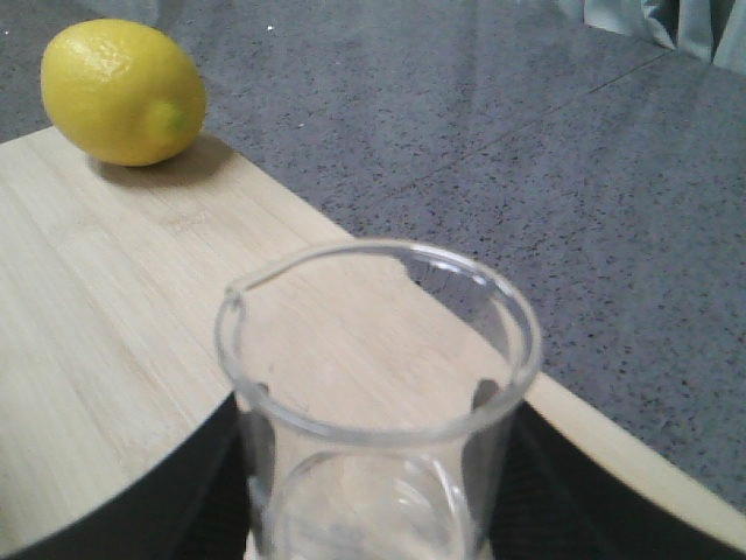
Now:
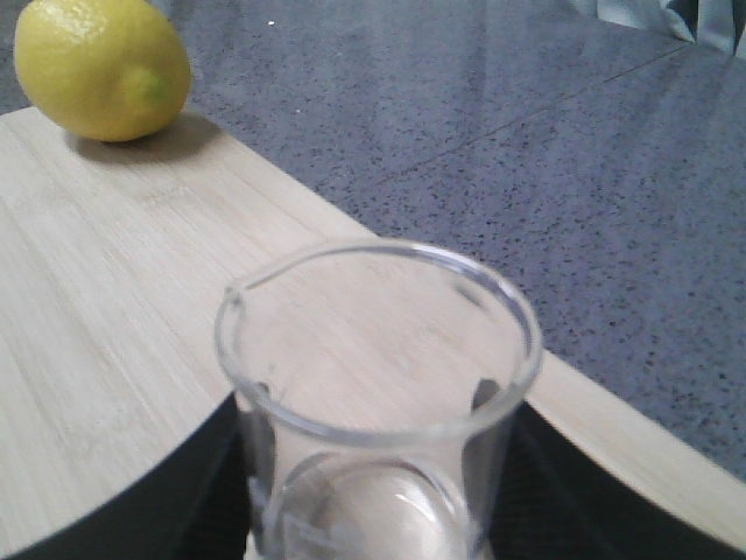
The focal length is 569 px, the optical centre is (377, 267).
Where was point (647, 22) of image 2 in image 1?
[631, 28]
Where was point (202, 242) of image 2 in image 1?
[225, 266]
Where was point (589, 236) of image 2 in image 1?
[572, 251]
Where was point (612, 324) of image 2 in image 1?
[591, 337]
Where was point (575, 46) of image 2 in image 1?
[562, 53]
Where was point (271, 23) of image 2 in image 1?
[269, 29]
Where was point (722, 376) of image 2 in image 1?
[684, 382]
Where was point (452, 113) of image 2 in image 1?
[447, 127]
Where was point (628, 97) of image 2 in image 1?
[611, 109]
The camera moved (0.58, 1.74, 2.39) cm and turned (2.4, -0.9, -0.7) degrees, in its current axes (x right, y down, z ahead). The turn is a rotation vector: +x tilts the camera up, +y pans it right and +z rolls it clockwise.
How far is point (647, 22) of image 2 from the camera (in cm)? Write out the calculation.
Match in image 1: (631, 28)
Lens distortion: small
Without the rotation = (631, 28) rotated by (-2.4, 0.9, 0.7) degrees = (640, 57)
Parallax in y = 57 − 22 = 35 px
Pixels from centre = 57 − 267 = -210 px
Depth = (focal length × move down − pixels from centre × move ahead) ÷ parallax = (569 × 1.74 − (-210) × 2.39) ÷ 35 = (990.06 − (-501.9)) ÷ 35 = 1491.96 ÷ 35 = 42.6 cm
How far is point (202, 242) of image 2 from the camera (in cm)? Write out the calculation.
Match in image 1: (225, 266)
Lens distortion: small
Without the rotation = (225, 266) rotated by (-2.4, 0.9, 0.7) degrees = (234, 288)
Parallax in y = 288 − 242 = 46 px
Pixels from centre = 288 − 267 = 21 px
Depth = (focal length × move down − pixels from centre × move ahead) ÷ parallax = (569 × 1.74 − 21 × 2.39) ÷ 46 = (990.06 − 50.19) ÷ 46 = 939.87 ÷ 46 = 20.4 cm
